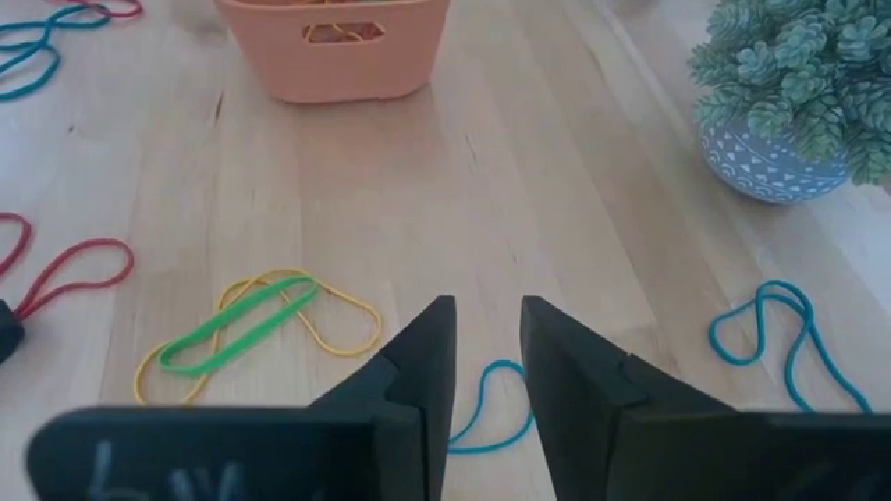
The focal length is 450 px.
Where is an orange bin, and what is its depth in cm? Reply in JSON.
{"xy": [376, 67], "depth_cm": 29.1}
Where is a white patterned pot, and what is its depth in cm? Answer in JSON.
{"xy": [759, 166], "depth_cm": 26.9}
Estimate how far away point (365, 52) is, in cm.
27.7
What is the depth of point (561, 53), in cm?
37.2
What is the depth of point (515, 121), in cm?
32.6
